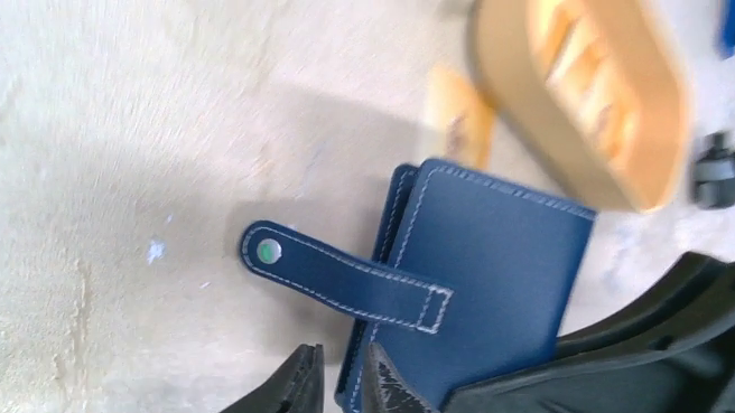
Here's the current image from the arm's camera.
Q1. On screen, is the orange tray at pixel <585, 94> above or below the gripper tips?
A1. In the image, the orange tray at pixel <585, 94> is above the gripper tips.

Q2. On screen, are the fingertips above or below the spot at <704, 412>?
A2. In the image, the fingertips are above the spot at <704, 412>.

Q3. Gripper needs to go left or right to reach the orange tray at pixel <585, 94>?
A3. Right, I think.

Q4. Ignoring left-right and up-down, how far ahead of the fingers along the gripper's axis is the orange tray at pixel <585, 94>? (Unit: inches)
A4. About 8.6 inches, forward only.

